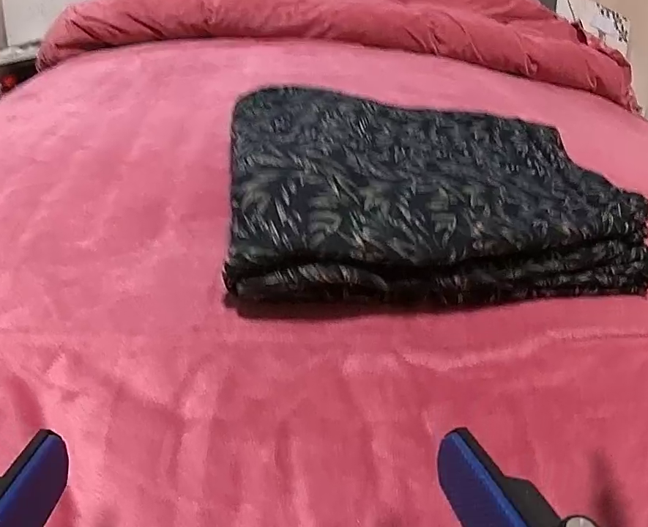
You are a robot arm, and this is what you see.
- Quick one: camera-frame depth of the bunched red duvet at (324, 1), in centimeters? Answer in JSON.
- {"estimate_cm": 94.9}
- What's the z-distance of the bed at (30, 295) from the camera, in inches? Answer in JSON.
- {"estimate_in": 8.1}
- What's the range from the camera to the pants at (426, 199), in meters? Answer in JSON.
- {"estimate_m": 0.240}
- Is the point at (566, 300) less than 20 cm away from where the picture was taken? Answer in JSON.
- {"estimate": false}
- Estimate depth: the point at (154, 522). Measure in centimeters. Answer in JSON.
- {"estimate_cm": 12.7}
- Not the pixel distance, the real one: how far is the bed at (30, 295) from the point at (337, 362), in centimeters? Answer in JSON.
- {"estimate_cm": 16.7}
